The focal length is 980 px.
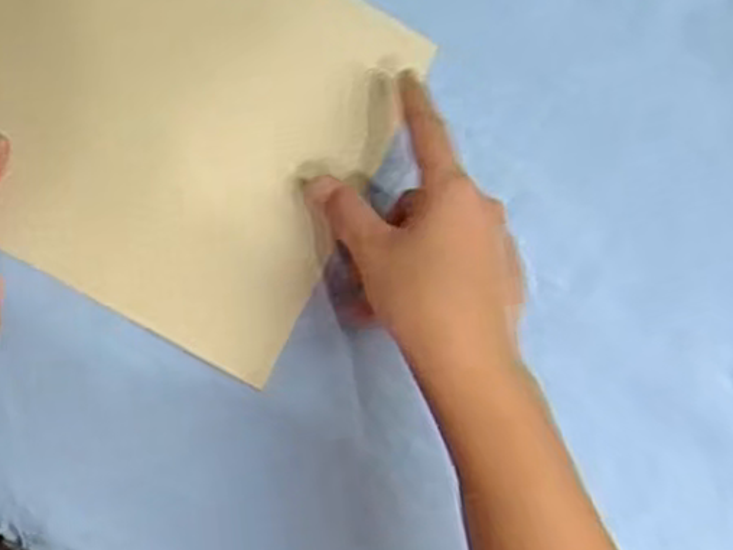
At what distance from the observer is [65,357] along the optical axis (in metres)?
0.454

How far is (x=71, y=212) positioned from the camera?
1.523 ft

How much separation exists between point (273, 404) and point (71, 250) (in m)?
0.127

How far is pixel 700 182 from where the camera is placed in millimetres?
603

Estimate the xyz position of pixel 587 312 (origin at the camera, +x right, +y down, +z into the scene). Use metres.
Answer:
(0.106, 0.020, 0.563)

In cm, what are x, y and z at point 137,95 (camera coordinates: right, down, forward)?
(-11.3, -8.9, 47.8)

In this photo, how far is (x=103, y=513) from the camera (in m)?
0.455

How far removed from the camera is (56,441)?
1.471 ft

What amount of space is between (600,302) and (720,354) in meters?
0.073

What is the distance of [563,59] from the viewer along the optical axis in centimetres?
57.7

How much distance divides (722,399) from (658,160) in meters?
0.130

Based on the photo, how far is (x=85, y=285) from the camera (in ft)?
1.530

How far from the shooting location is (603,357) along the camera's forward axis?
56.5cm

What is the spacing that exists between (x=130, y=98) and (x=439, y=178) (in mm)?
151

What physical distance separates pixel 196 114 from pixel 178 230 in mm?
59

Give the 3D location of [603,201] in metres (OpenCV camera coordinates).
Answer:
(0.115, -0.038, 0.574)

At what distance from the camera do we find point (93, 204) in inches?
18.46

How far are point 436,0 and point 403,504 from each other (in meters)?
0.269
